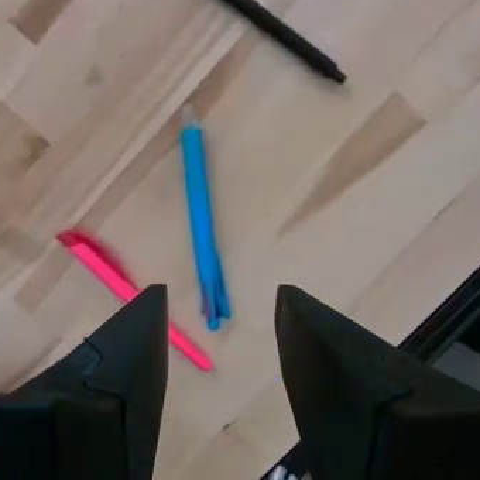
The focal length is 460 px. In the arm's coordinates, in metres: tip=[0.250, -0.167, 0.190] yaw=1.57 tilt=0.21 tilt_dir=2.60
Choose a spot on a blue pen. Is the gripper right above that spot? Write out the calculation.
Blue pen: at (202, 226)
Going straight down, the gripper lands at: (171, 209)
Gap right in the image ≈ 0.019 m
Gap up in the image ≈ -0.010 m
Image right, in the arm's axes = (cos(yaw), sin(yaw)) = (cos(1.57), sin(1.57)) = (0.001, 1.000)
Image up, in the arm's axes = (-sin(yaw), cos(yaw)) = (-1.000, 0.001)
Move = gap right * image right + gap up * image up = 0.019 * (0.001, 1.000) + (-0.010) * (-1.000, 0.001) = (0.010, 0.019) m
Target = tip + move = (0.250, -0.167) + (0.010, 0.019) = (0.260, -0.148) m
Distance to move = sqrt(0.010^2 + 0.019^2) = 0.021 m
Lined up (within 0.02 m)? 0.021 >= 0.02, so no
